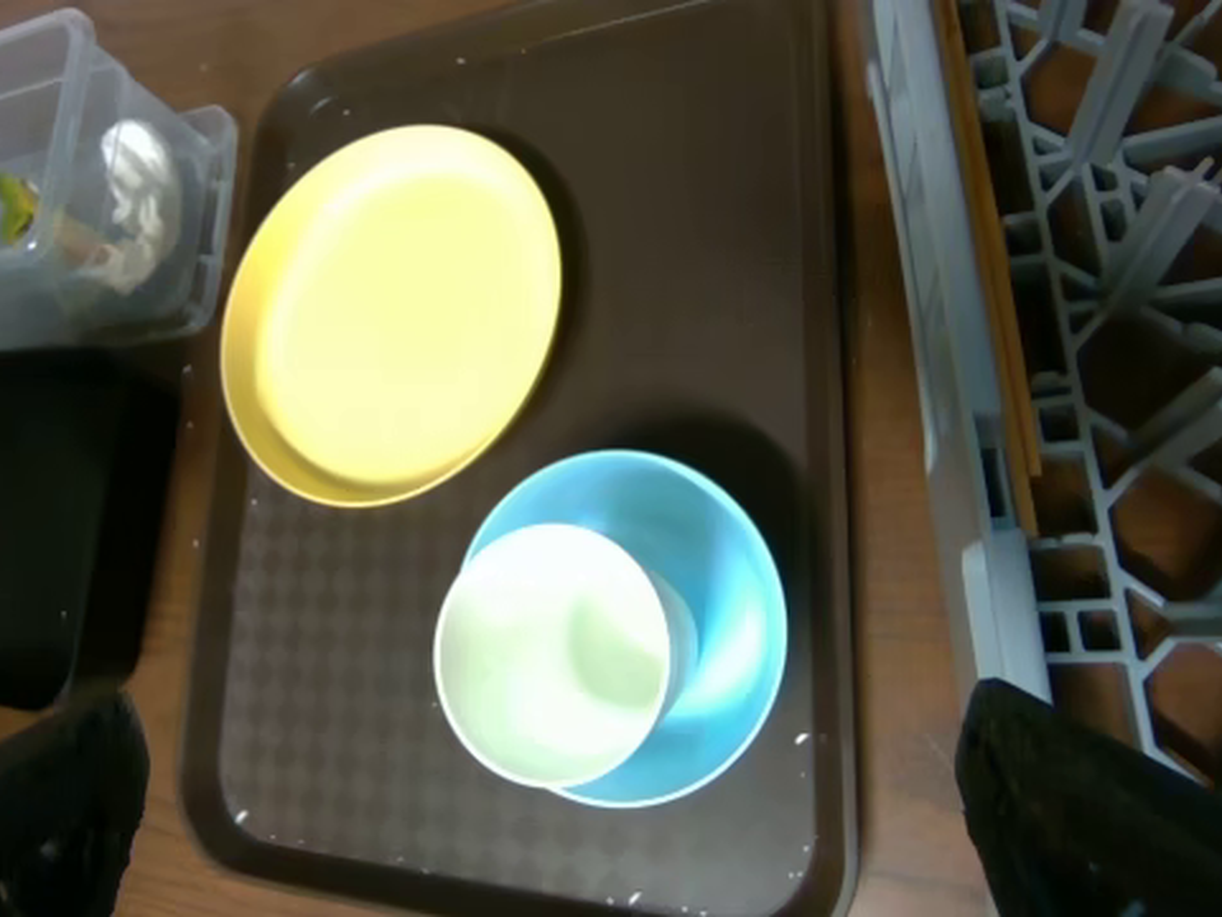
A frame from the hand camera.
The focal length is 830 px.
Could you tell me whether the white bowl at column 561, row 632 would fit into a gap 3 centimetres wide?
A) Yes
B) No
B)
